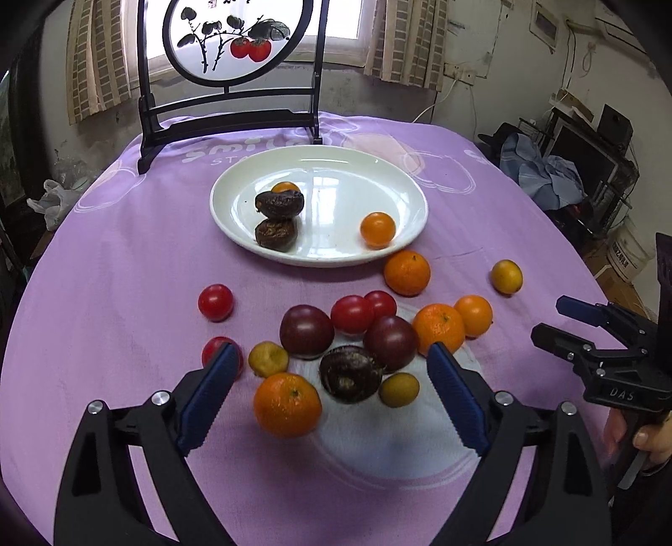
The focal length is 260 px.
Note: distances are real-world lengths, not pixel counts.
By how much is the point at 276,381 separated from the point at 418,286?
0.482 ft

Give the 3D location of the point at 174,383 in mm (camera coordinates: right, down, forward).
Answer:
(-120, 81, 158)

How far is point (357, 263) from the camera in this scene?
8.67 inches

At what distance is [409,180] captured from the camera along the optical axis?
1.050 ft

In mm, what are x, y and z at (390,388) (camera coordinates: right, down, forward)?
(40, 76, 162)

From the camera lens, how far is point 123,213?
0.269 meters

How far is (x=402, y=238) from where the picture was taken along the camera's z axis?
25.6 cm

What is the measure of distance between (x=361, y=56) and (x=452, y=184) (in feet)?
2.776

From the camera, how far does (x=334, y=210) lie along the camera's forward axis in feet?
0.993

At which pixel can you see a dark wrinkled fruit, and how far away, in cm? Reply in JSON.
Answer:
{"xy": [350, 373], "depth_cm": 15.7}

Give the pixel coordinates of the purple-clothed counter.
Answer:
[105, 261]

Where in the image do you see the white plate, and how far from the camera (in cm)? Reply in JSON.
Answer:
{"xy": [378, 185], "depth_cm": 34.8}

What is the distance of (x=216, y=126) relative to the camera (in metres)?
0.408

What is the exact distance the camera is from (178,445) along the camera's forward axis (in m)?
0.053

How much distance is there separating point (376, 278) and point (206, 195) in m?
0.247

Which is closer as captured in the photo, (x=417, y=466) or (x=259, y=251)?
(x=417, y=466)

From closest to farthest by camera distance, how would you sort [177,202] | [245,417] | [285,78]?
1. [245,417]
2. [177,202]
3. [285,78]

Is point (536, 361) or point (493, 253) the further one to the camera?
point (493, 253)

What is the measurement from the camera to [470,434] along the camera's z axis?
0.210 ft

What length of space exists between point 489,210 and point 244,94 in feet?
1.574
